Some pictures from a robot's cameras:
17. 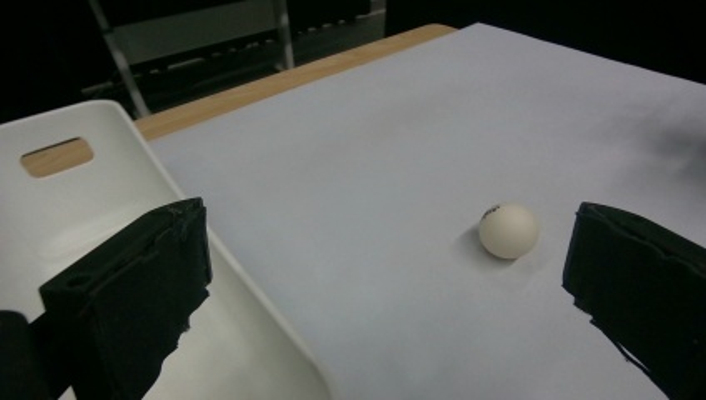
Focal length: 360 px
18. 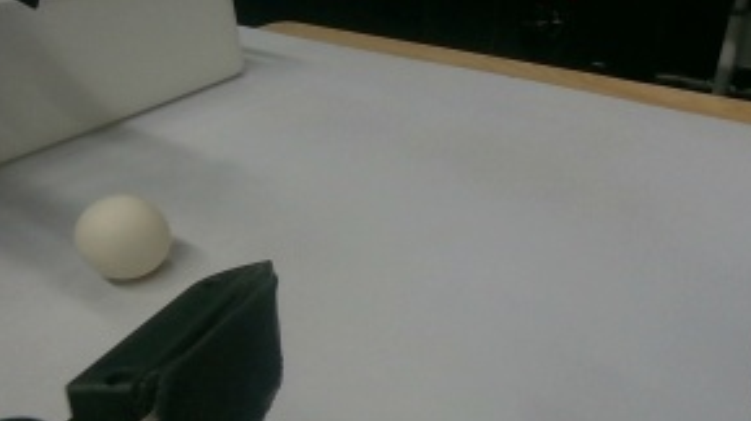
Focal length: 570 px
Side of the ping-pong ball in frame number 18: left.
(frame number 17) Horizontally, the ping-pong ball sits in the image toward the right.
